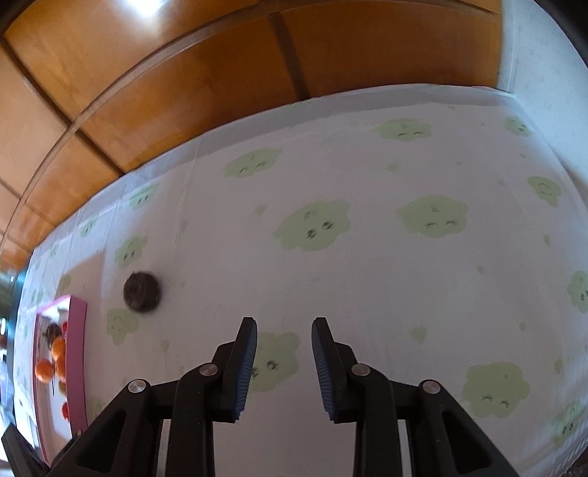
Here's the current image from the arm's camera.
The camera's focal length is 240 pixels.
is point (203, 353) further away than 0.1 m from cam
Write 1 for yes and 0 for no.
1
